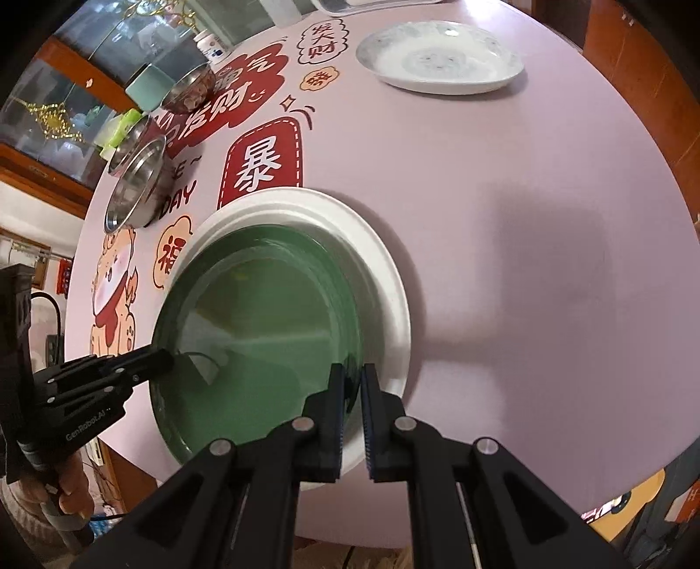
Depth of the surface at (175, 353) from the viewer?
Its depth is about 0.176 metres.
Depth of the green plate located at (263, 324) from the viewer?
Its depth is about 0.160 metres.
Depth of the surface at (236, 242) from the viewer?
Its depth is about 0.173 metres.
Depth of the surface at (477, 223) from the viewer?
Its depth is about 0.159 metres.
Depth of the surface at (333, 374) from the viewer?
Its depth is about 0.106 metres.
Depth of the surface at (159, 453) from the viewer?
Its depth is about 0.209 metres.
